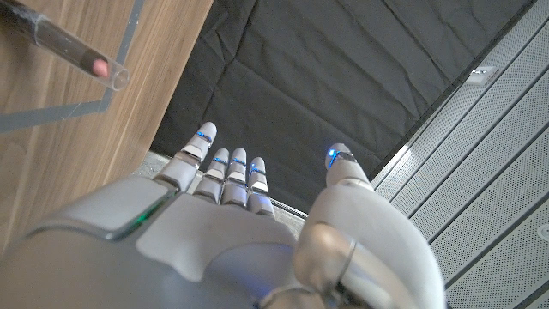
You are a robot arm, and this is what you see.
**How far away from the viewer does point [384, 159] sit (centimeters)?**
85.1 cm

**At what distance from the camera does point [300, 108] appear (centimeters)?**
68.9 cm

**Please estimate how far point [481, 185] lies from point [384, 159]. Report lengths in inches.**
32.4 in

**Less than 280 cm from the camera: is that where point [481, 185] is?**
Yep

